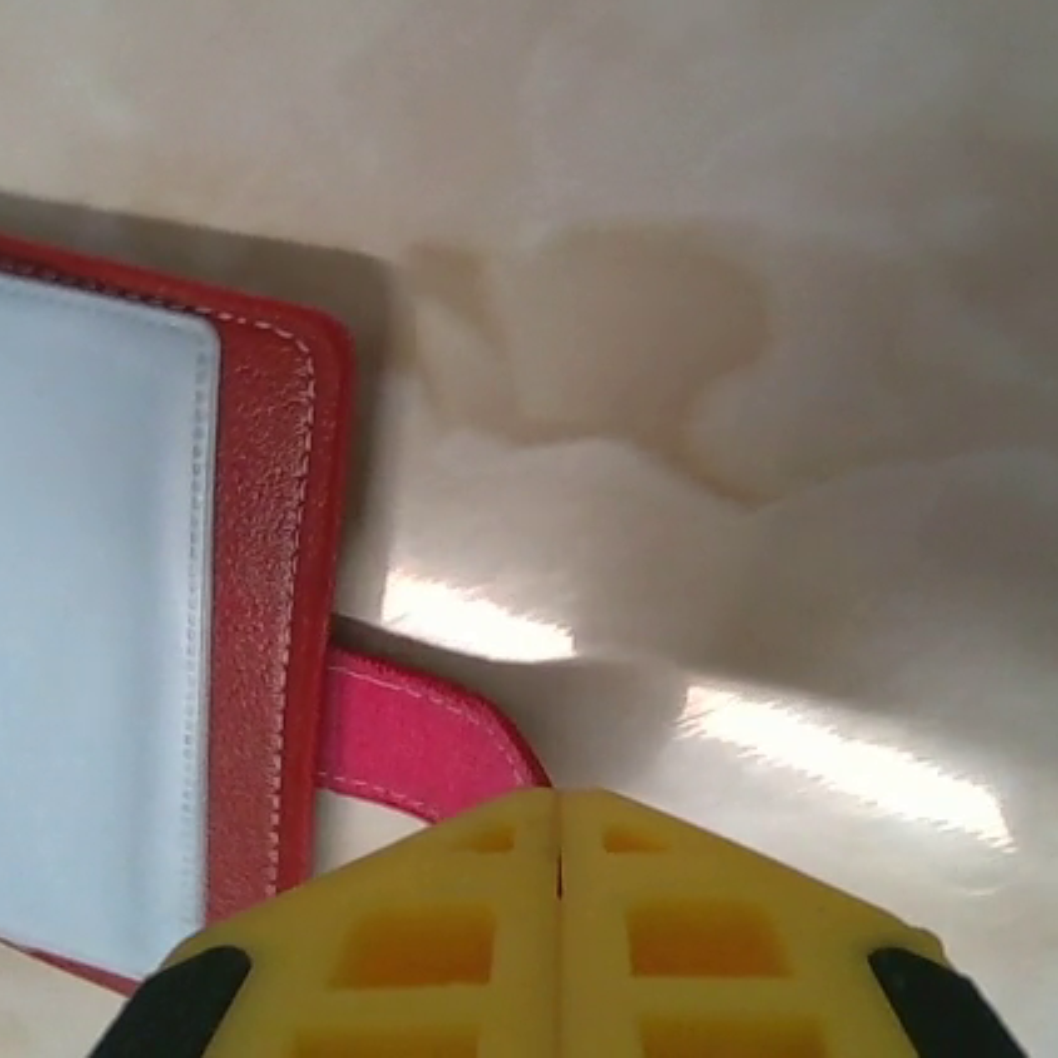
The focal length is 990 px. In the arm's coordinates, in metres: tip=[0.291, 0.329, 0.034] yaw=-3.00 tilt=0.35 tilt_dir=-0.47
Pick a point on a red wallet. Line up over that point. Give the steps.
Red wallet: pixel (58, 467)
Going straight down, the gripper lands at: (620, 717)
Offset right in the image ≈ -0.066 m
Offset up in the image ≈ 0.029 m
Image right, in the arm's axes = (cos(yaw), sin(yaw)) = (cos(-3.00), sin(-3.00)) = (-0.990, -0.141)
Image up, in the arm's axes = (-sin(yaw), cos(yaw)) = (0.141, -0.990)
Move = offset right × image right + offset up × image up = -0.066 × (-0.990, -0.141) + 0.029 × (0.141, -0.990) = (0.069, -0.019) m
Target = tip + move = (0.291, 0.329) + (0.069, -0.019) = (0.360, 0.310) m
Length of the move = √(0.069² + (-0.019)²) = 0.072 m
Lined up to begin with (within 0.02 m)? 0.072 ≥ 0.02, so no
